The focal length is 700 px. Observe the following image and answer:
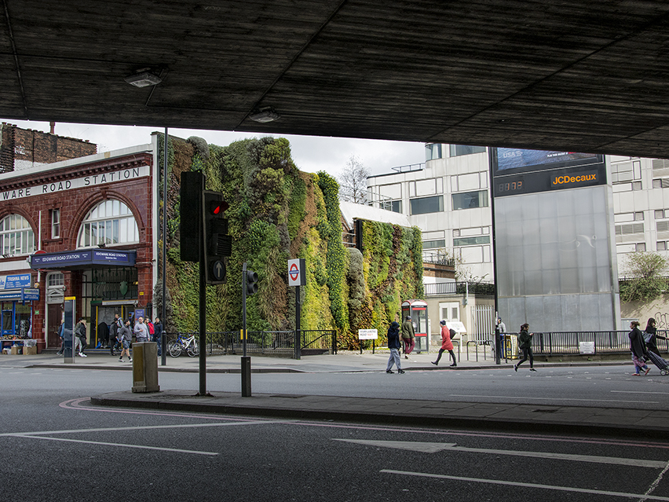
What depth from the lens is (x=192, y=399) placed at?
38.8 feet

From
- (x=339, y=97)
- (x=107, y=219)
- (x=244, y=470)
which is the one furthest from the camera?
(x=107, y=219)

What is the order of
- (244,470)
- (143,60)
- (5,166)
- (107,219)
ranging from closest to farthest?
(244,470) → (143,60) → (107,219) → (5,166)

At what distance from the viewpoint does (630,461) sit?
7155 mm

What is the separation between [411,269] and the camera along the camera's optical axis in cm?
4484

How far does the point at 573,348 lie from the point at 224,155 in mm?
19352

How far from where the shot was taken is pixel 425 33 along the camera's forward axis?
10.3m

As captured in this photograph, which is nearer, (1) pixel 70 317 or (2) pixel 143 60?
(2) pixel 143 60

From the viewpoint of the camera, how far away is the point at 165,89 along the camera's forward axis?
41.8 ft

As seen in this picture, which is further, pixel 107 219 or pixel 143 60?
pixel 107 219

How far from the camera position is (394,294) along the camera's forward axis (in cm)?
4249

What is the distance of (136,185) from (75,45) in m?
24.4

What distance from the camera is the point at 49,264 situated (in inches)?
1352

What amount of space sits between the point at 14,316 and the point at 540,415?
35775 millimetres

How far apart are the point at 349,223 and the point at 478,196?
33186 mm

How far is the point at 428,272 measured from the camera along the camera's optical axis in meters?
53.7

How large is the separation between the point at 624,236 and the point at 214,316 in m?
45.9

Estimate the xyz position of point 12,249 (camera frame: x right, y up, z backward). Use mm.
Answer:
(-18383, 89, -39281)

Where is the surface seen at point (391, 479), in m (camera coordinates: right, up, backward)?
(0.51, -2.06, -6.35)

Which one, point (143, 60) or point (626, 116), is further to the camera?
point (626, 116)

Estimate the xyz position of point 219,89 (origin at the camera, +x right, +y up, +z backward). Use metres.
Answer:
(-2.12, 2.96, -12.80)

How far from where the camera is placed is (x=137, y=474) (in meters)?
6.63

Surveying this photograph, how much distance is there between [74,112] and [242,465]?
9.49m
